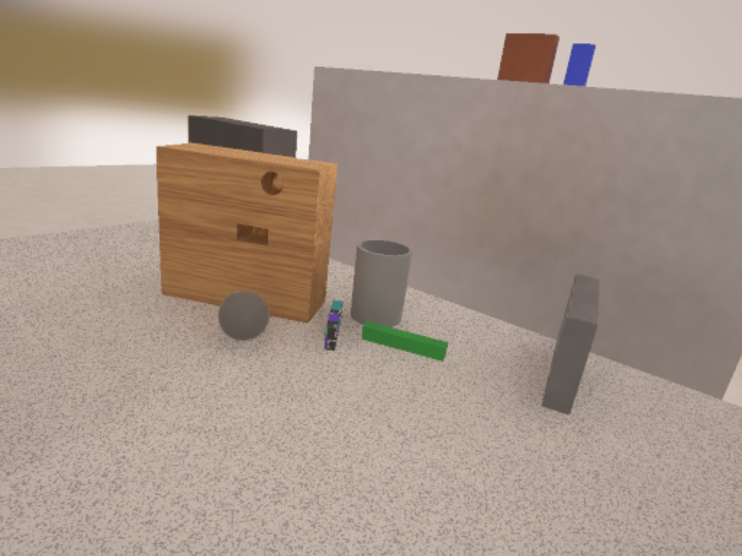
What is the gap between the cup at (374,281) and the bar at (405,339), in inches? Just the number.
0.8

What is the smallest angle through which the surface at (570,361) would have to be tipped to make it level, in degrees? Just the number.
90

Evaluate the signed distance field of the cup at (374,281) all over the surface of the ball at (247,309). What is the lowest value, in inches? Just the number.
4.4

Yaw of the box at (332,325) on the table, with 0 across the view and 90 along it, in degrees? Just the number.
89

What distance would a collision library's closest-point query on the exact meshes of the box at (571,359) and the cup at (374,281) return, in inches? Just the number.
7.2

